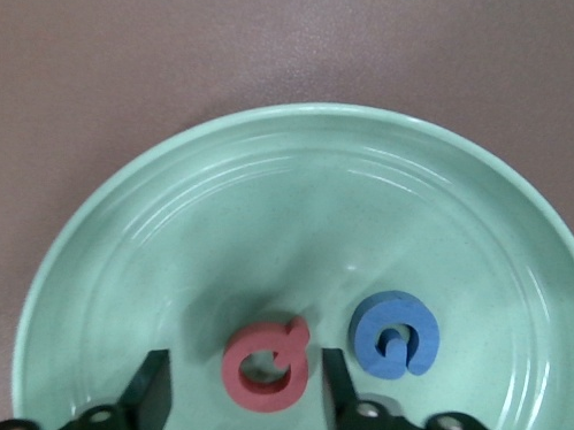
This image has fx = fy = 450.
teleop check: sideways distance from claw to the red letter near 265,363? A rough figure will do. Right by 7mm.
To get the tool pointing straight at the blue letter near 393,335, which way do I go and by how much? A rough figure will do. Right by 55mm, up by 13mm.
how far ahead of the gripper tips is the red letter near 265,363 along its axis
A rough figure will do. 6mm.
